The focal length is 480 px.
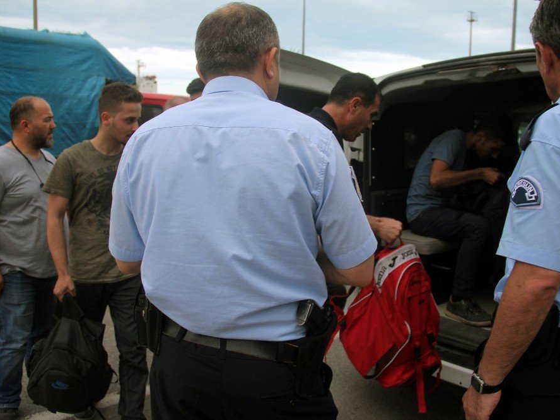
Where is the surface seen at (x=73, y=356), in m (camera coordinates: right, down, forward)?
(-1.10, 0.78, 2.58)

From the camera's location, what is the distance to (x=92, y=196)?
2850 millimetres

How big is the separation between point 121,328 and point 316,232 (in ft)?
6.29

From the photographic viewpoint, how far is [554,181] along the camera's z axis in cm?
129

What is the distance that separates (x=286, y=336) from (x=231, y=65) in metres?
0.84

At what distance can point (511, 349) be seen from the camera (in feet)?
4.61

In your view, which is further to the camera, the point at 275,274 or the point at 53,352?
the point at 53,352

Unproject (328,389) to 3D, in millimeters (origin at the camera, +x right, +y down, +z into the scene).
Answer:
(169, 626, 1667)

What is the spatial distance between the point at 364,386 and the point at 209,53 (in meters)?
2.83

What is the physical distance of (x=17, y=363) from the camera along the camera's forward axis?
9.65 feet

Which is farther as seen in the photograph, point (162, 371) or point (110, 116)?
point (110, 116)

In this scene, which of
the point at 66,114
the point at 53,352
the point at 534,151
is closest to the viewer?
the point at 534,151

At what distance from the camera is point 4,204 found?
295cm

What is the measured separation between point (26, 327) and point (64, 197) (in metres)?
0.88

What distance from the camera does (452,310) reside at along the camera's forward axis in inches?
135

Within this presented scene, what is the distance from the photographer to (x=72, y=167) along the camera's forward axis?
2806 millimetres

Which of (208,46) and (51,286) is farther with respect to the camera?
(51,286)

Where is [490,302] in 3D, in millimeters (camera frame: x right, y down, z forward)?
(1654, 724, 3707)

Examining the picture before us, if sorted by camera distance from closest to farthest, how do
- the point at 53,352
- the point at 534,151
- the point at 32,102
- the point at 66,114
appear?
1. the point at 534,151
2. the point at 53,352
3. the point at 32,102
4. the point at 66,114

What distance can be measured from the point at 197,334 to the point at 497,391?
0.95 meters

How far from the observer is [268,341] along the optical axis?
4.64 ft

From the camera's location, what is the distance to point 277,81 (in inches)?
62.7

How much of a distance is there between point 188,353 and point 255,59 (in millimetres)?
920
